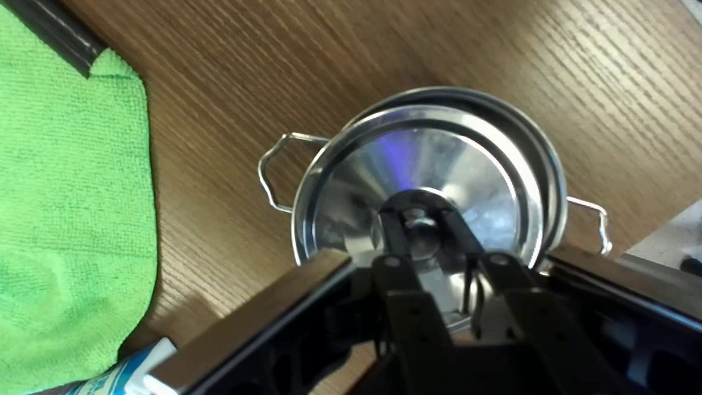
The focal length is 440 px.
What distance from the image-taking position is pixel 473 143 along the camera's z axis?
0.561ft

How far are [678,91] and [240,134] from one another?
0.603 ft

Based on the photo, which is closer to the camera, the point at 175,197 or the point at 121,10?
the point at 121,10

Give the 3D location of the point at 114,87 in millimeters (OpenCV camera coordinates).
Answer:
(-105, -49, 195)

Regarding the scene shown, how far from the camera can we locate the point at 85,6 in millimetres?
188

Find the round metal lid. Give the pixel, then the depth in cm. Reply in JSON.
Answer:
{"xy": [483, 166], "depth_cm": 17.3}

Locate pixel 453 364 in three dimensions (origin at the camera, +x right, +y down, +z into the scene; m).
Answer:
(0.019, 0.031, 0.082)

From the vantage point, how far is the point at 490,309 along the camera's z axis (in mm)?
107

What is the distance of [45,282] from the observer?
0.768 ft

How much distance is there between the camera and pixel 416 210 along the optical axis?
16.8 centimetres

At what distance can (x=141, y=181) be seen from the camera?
21.1 centimetres

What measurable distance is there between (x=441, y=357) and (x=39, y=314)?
246mm

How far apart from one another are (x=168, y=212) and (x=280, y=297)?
13.5cm

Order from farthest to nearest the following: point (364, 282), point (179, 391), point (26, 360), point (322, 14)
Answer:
point (26, 360), point (322, 14), point (364, 282), point (179, 391)

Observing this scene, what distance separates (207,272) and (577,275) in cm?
17.5

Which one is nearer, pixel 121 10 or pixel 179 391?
pixel 179 391

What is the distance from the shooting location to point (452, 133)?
17.1 cm

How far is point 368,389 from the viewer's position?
88mm
